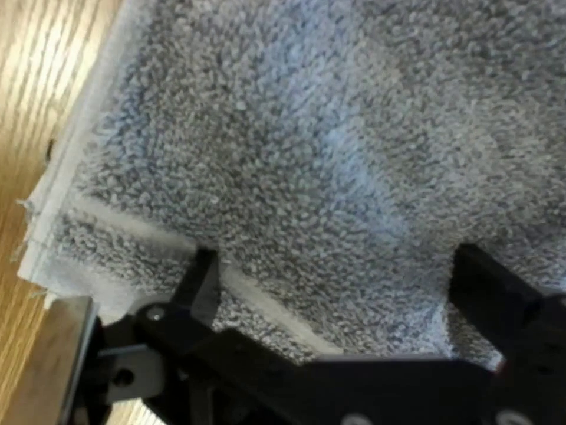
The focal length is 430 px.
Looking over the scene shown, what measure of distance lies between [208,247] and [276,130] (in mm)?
48

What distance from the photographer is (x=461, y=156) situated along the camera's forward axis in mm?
148

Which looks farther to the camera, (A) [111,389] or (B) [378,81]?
(B) [378,81]

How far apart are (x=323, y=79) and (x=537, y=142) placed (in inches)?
2.95

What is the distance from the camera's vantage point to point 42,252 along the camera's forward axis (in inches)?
5.99

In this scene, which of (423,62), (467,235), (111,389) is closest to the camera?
(111,389)

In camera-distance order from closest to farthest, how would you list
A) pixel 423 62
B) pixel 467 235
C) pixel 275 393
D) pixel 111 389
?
pixel 275 393, pixel 111 389, pixel 423 62, pixel 467 235

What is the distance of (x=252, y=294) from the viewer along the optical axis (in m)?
0.165

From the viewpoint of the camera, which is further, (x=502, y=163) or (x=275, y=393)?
(x=502, y=163)

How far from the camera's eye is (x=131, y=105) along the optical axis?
13.5cm

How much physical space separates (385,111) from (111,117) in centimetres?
8.8

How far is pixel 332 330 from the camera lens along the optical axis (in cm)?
17.3

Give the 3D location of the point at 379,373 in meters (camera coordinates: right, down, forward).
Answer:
(0.020, 0.034, 0.093)

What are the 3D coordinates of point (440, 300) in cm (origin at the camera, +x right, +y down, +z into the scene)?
(6.0, 3.4, 16.9)

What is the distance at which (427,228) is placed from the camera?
0.157 m

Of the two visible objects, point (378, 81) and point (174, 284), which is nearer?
point (378, 81)

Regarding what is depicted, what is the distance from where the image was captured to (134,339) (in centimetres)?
10.9

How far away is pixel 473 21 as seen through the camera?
0.134 metres

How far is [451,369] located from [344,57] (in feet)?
0.301

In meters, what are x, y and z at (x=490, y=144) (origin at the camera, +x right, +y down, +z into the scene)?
(0.068, -0.023, 0.147)

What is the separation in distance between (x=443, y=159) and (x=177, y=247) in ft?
0.319

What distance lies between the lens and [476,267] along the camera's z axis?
14.6 centimetres

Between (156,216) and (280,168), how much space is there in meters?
0.047
